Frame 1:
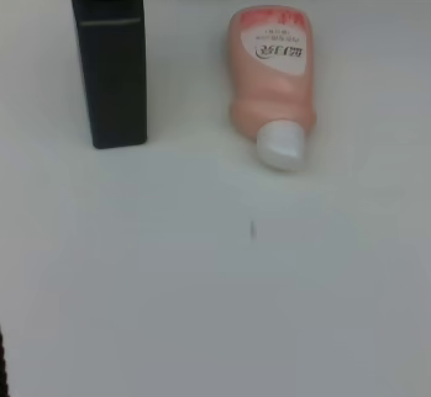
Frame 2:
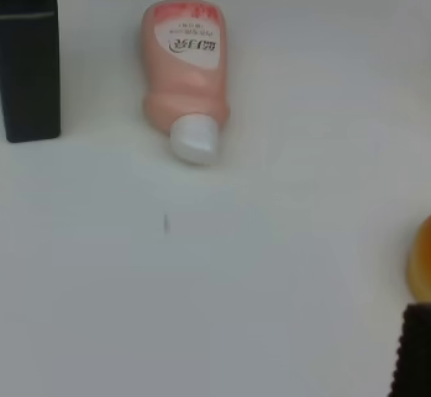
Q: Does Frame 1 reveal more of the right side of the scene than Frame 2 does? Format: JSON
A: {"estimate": "no"}
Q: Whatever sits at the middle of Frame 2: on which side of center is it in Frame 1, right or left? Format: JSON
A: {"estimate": "right"}
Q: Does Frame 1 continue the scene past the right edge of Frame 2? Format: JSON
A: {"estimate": "no"}
